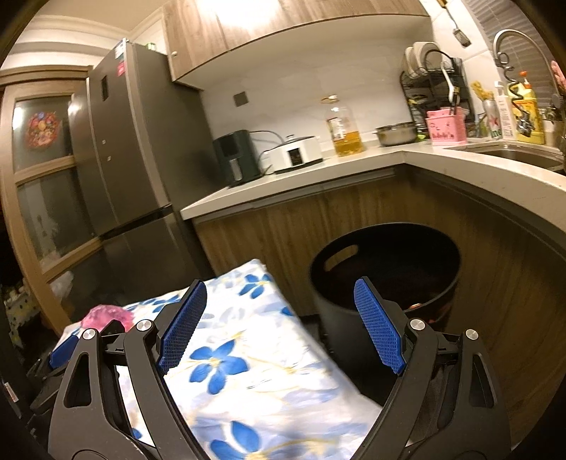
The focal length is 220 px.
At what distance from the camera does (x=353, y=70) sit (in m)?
1.029

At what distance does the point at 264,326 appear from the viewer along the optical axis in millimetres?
325

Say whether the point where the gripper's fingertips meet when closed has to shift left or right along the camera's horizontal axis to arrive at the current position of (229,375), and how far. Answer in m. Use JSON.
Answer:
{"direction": "left", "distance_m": 0.069}

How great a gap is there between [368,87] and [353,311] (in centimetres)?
135.4

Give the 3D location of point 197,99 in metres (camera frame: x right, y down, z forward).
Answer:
(-0.555, -0.839, 1.193)

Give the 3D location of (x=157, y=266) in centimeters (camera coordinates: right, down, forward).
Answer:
(-61.2, 20.9, 93.7)

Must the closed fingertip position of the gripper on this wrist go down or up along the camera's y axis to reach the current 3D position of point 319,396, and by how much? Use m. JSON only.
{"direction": "down", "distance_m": 0.154}

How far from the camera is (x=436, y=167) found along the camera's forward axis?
0.433 meters

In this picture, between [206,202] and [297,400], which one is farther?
[206,202]

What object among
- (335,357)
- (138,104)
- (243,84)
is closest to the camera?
(335,357)

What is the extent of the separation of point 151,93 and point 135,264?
2.980ft

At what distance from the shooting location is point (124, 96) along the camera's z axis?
650 millimetres

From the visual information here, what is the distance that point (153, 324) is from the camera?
7.1 centimetres

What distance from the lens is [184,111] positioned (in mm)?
1044

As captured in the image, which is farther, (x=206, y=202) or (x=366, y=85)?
(x=366, y=85)

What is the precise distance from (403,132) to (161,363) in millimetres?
1206

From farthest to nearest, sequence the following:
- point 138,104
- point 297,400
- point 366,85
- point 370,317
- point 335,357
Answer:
point 366,85, point 138,104, point 335,357, point 297,400, point 370,317

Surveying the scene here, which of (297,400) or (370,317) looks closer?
(370,317)

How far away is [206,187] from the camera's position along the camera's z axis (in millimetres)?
1177

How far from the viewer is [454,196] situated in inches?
16.28

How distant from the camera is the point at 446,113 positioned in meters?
0.500

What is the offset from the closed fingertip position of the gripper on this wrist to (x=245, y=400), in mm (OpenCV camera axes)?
(-42, 168, 59)

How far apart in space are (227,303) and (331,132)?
962 mm

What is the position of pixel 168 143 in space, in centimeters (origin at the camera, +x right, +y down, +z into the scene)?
(-54.7, -40.1, 90.4)

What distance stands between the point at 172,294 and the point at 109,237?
86.0 cm

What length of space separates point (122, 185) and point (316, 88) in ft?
3.972

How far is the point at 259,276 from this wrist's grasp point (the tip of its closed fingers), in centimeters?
38.0
